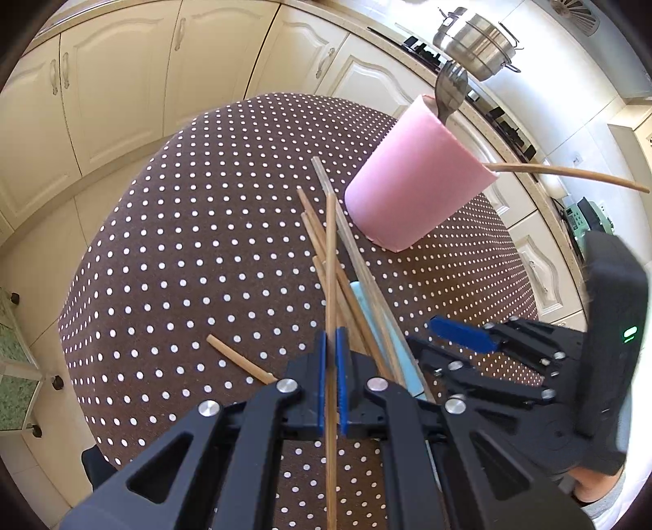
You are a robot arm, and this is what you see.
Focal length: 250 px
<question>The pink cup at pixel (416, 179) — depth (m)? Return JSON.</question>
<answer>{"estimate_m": 0.150}</answer>
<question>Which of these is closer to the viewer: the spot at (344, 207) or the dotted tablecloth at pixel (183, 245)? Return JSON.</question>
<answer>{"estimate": "dotted tablecloth at pixel (183, 245)"}</answer>
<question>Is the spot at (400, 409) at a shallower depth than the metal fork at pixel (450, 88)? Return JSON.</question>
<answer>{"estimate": true}</answer>
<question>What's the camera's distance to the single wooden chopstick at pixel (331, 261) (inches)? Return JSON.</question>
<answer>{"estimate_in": 5.4}</answer>
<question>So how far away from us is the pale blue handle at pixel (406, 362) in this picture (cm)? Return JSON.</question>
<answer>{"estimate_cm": 14.8}</answer>
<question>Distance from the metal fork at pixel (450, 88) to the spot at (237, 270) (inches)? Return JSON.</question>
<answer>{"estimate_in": 8.1}</answer>
